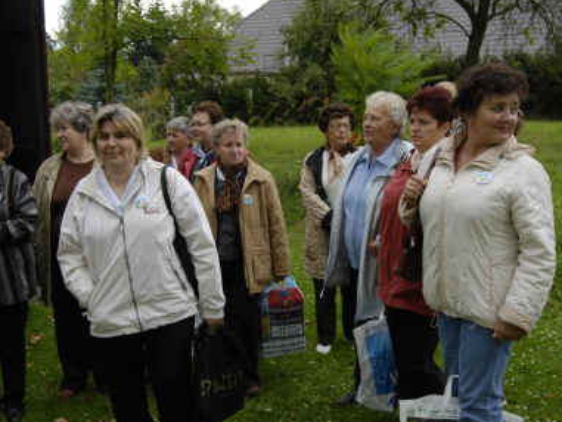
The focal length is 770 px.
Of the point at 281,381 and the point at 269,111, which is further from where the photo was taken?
the point at 269,111

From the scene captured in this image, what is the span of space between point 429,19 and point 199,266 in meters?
19.5

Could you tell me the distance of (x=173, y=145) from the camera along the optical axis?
7.12 m

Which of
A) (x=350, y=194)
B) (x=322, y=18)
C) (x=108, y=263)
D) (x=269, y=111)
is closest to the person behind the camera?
(x=108, y=263)

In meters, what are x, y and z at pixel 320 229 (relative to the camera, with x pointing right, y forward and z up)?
(0.32, 6.26, -0.15)

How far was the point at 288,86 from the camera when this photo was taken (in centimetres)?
3051

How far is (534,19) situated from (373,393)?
63.1 ft

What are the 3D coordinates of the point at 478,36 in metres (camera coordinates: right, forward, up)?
(5.20, 21.10, 4.62)

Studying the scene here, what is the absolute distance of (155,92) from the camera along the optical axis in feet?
88.0

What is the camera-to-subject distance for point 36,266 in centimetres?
541

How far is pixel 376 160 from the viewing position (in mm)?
5066

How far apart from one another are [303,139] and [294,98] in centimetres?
899

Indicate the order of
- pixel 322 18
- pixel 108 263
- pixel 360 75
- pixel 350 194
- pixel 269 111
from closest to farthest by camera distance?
pixel 108 263 < pixel 350 194 < pixel 360 75 < pixel 322 18 < pixel 269 111

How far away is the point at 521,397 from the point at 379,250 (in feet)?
6.32

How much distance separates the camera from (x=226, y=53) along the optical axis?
2057 centimetres

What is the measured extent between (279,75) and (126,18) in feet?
53.9

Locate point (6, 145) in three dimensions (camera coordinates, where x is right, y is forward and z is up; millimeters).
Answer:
(-1814, 5017, 436)

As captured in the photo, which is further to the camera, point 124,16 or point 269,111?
point 269,111

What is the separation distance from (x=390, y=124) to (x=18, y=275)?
2582mm

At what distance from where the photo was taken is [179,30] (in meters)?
17.0

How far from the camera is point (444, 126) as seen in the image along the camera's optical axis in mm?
4563

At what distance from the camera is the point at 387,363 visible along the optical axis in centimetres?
472
